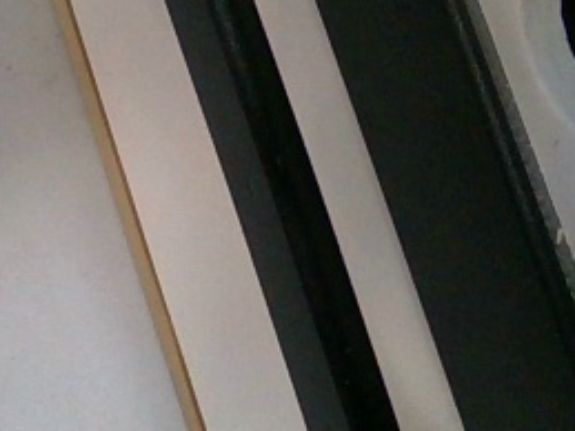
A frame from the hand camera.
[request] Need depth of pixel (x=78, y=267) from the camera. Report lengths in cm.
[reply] 27.2 cm
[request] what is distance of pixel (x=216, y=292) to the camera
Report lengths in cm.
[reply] 23.4 cm
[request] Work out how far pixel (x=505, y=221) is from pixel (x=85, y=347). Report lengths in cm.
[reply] 17.4 cm
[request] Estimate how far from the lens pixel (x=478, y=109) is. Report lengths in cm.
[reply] 12.5 cm
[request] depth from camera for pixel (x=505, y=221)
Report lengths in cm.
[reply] 12.6 cm
